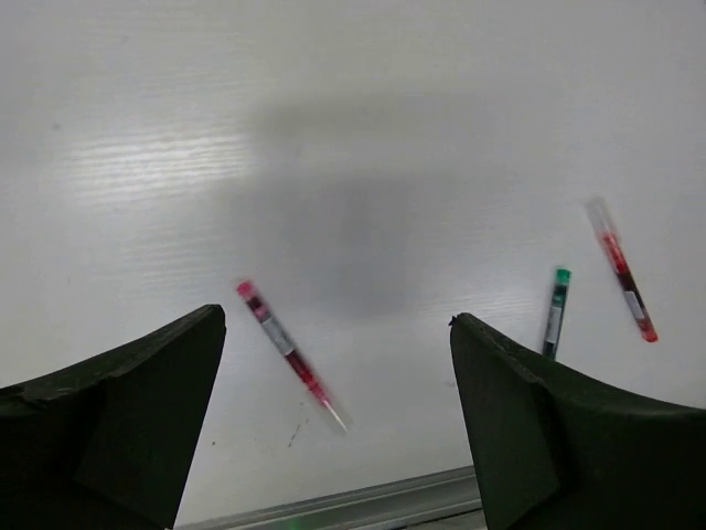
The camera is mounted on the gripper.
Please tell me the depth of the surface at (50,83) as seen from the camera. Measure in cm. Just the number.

24.3

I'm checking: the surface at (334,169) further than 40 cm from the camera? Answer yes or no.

No.

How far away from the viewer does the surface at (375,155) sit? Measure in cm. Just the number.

28.7

